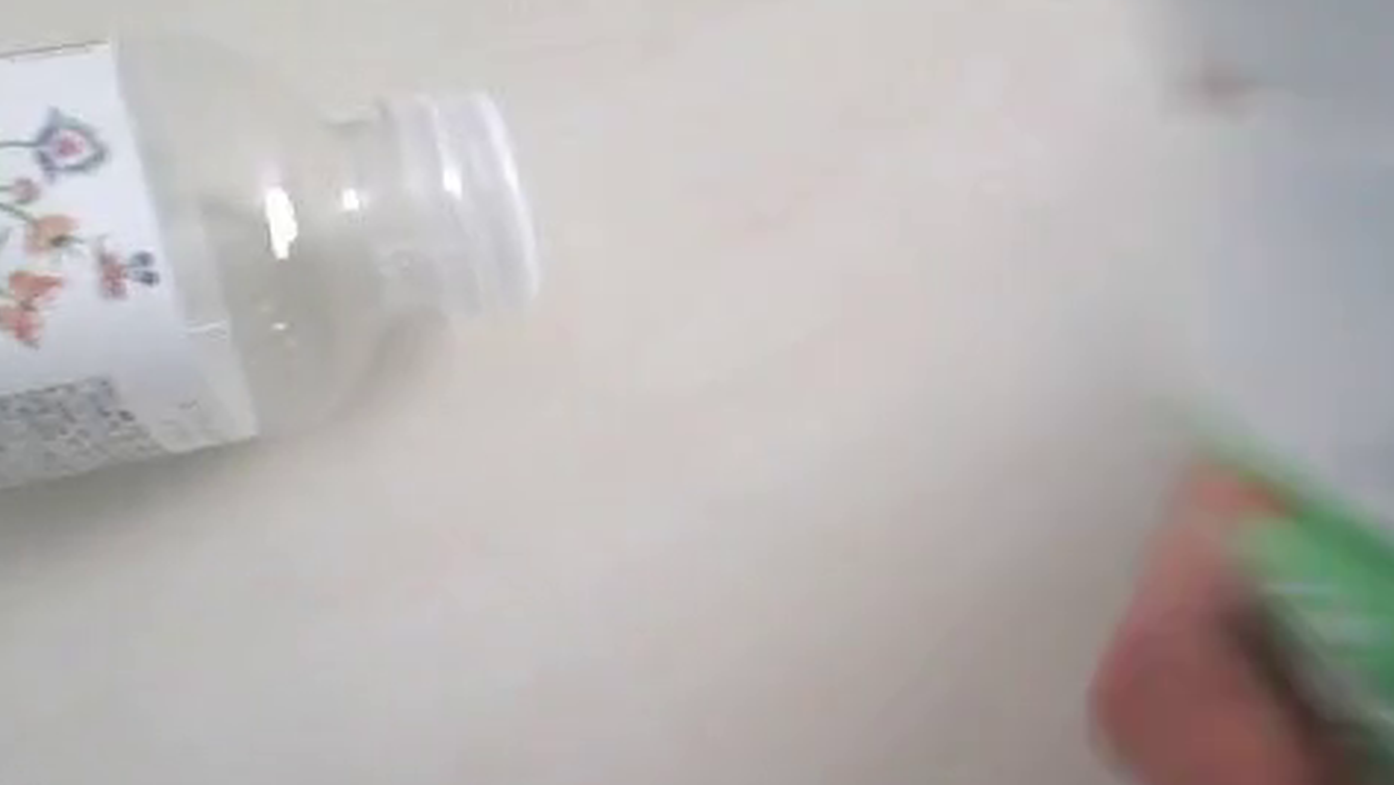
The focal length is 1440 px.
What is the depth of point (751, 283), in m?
0.306
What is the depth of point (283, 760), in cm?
27.6
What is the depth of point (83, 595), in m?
0.271
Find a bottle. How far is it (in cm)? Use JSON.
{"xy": [172, 260], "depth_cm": 22.1}
